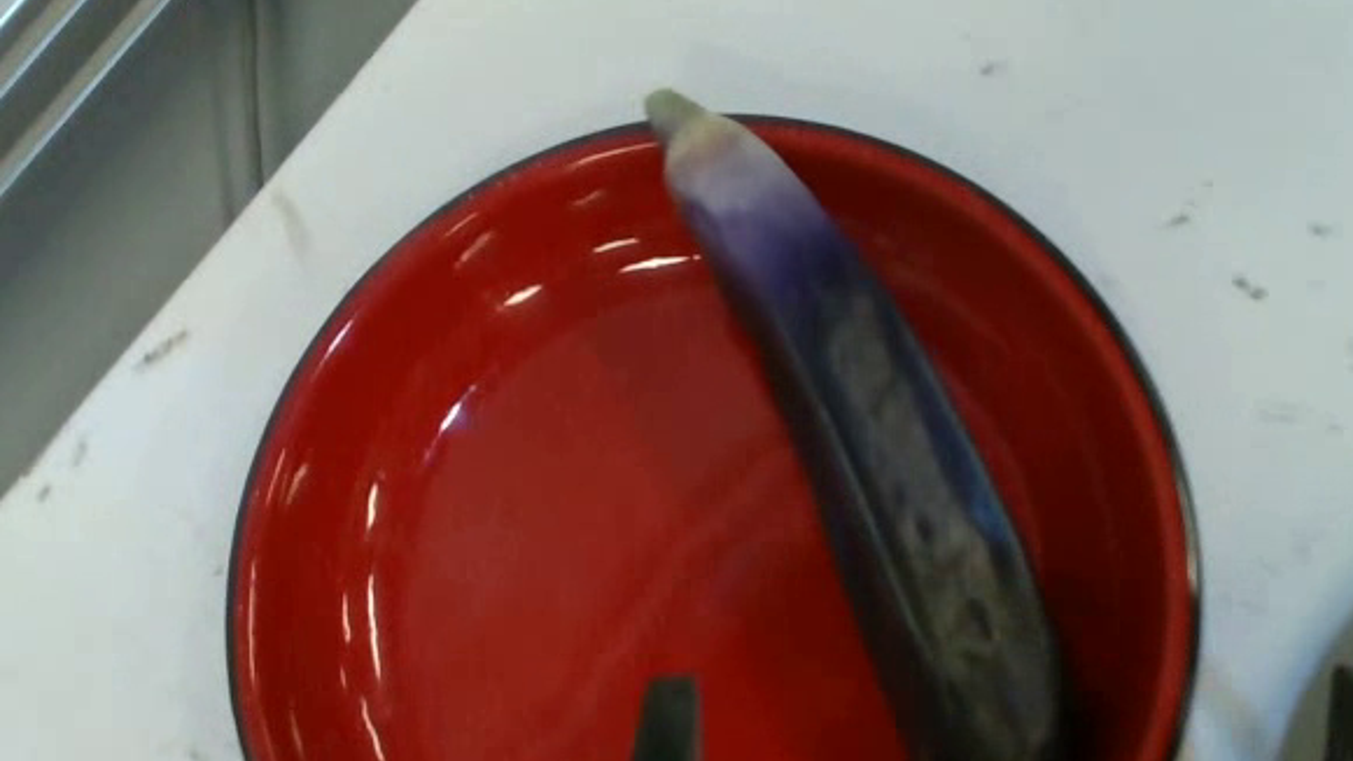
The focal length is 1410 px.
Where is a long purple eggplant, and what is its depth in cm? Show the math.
Location: (899, 491)
Opposite edges: (804, 471), (952, 407)
Size in pixels = sqrt((952 - 804)^2 + (471 - 407)^2) = 161 px
Real size ≈ 4.0 cm
Distance from the camera = focal length * real size / size in pixels = 1410 * 4.0 / 161 = 35.0 cm
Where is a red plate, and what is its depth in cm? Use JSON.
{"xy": [512, 561], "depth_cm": 39.0}
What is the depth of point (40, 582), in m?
0.415
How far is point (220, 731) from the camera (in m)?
0.395
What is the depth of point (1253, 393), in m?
0.370
